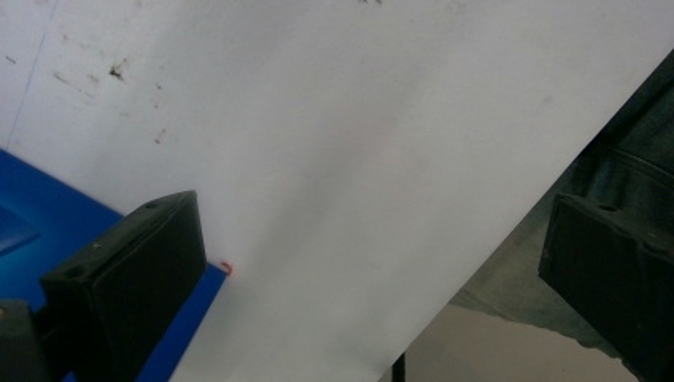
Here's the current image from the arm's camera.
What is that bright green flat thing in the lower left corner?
It's blue, not green.
Estimate the true distance between the point seen at x=334, y=159 and the spot at pixel x=490, y=43. [inches] Leave out the unit.
4.3
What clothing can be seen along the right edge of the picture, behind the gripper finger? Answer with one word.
Jeans
For this image, determine the depth of the point seen at x=334, y=159. [inches] Leave out the unit.
8.4
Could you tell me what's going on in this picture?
Two black gripper fingers hover over a smudged white surface, with a flat blue object at the lower left and someone's denim-clad leg at the right.
Quick one: depth of the spot at pixel x=490, y=43? [inches] Leave out the unit.
7.6
Is the spot at pixel x=568, y=277 nearer to the camera than the spot at pixel x=126, y=115, or the other way round?
spot at pixel x=568, y=277
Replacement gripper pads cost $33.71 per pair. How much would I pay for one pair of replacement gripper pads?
One pair costs $33.71.
